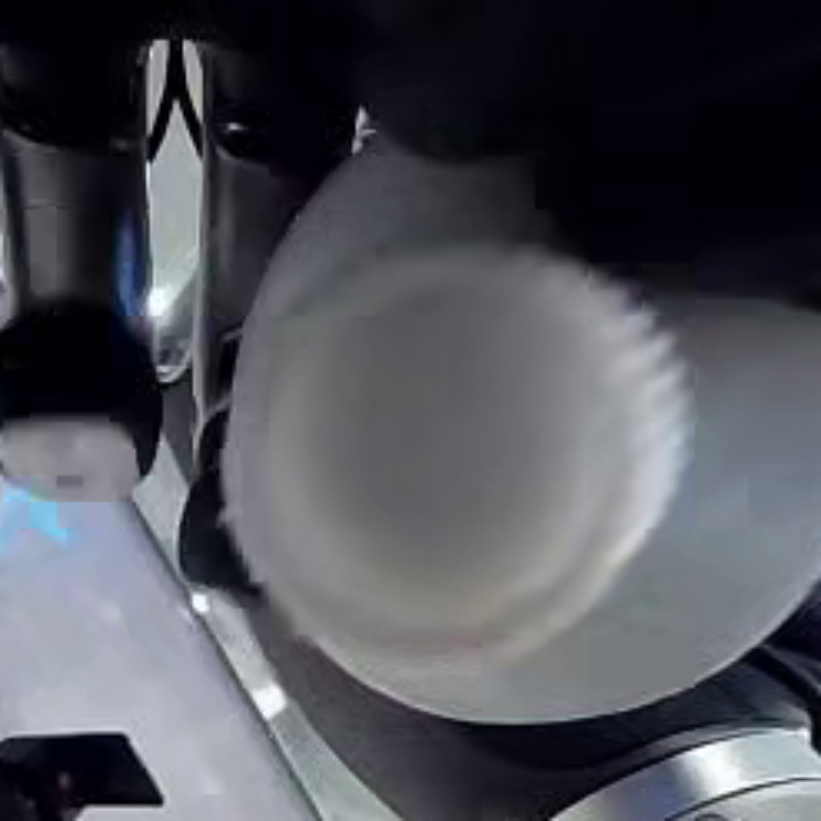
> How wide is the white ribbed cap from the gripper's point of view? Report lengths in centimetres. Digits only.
4.4
